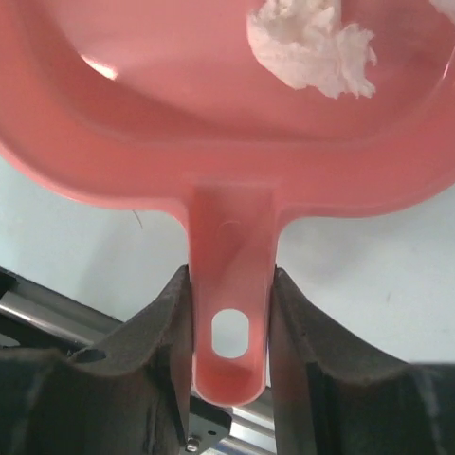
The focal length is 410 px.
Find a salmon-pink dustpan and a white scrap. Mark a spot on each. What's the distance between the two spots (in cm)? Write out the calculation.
Salmon-pink dustpan: at (165, 128), depth ~ 13.2 cm
White scrap: at (316, 52), depth ~ 11.7 cm
Difference across the image ~ 4.9 cm
Depth difference = 13.2 - 11.7 = 1.5 cm
Total distance = sqrt(difference across the image**2 + depth difference**2) = sqrt(4.9**2 + 1.5**2) = 5.1 cm
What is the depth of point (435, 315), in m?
0.187
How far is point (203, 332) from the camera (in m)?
0.132
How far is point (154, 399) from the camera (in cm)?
6.0
